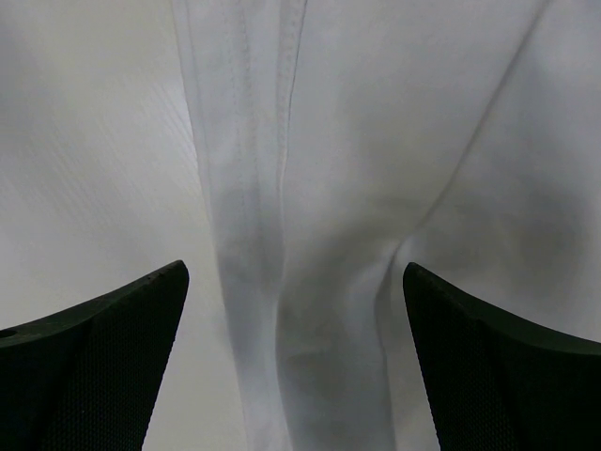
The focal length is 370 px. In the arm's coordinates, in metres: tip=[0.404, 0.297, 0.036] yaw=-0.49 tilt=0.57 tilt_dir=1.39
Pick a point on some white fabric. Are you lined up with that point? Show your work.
White fabric: pixel (377, 135)
Spot straight below the gripper: (299, 260)
Error right in the picture ≈ 0.029 m
Error up in the picture ≈ 0.053 m
Picture right, in the arm's axes = (cos(yaw), sin(yaw)) = (cos(-0.49), sin(-0.49)) = (0.882, -0.471)
Picture up, in the arm's axes = (-sin(yaw), cos(yaw)) = (0.471, 0.882)
Move = error right * picture right + error up * picture up = 0.029 * (0.882, -0.471) + 0.053 * (0.471, 0.882) = (0.051, 0.033) m
New position = tip + move = (0.404, 0.297) + (0.051, 0.033) = (0.455, 0.330) m
Length of the move = sqrt(0.051^2 + 0.033^2) = 0.061 m
Lined up (within 0.02 m)? 0.061 >= 0.02, so no
